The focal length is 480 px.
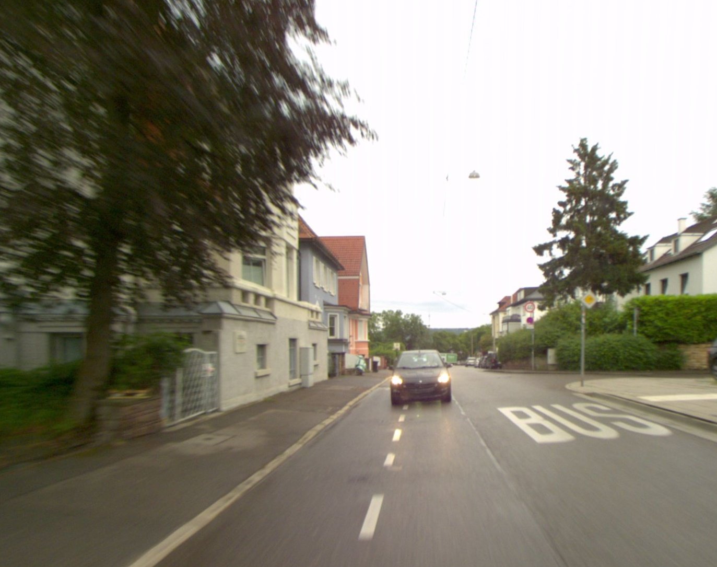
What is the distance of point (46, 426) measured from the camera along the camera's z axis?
7.32 metres

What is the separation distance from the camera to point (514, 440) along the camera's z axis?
7756 millimetres

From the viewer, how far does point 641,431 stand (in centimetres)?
755

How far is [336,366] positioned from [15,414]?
17.9 metres

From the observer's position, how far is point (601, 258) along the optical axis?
3025cm

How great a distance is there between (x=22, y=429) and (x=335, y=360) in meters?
18.2

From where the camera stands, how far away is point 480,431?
8807 mm

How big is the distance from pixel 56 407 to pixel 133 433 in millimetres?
1665

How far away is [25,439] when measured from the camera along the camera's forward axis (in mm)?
7082

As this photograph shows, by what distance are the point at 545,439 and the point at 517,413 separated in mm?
3038

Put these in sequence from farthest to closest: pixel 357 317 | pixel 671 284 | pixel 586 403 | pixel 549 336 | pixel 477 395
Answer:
pixel 357 317
pixel 671 284
pixel 549 336
pixel 477 395
pixel 586 403

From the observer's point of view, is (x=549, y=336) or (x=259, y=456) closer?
(x=259, y=456)

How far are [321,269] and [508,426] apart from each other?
2206 centimetres

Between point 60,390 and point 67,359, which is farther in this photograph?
point 67,359

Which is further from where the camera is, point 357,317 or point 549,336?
point 357,317

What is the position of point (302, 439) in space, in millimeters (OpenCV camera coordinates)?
(-979, 2802, 8414)

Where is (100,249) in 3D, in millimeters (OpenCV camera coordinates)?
(-3152, -369, 6529)

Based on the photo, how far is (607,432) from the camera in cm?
775

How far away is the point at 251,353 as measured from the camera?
12194 mm

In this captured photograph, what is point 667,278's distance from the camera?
97.7 feet

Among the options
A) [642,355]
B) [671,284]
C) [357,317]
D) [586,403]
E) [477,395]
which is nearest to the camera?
[586,403]

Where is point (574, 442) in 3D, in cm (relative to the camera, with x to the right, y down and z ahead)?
(359, 262, 721)

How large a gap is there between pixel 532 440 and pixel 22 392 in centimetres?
827
